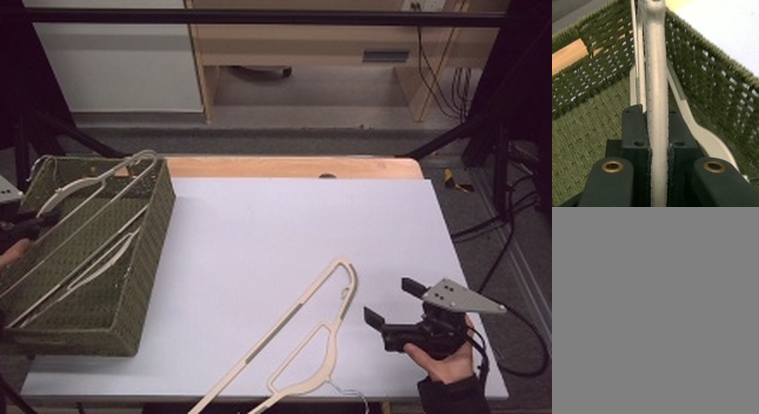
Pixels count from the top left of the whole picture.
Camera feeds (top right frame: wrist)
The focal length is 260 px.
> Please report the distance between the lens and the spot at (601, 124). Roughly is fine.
0.34 m
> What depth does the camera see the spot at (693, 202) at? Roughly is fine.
0.08 m
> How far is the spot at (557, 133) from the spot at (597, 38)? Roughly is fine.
0.14 m
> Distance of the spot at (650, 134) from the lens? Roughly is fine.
0.08 m
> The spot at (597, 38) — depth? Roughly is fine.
0.32 m
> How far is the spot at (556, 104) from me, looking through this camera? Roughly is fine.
0.35 m
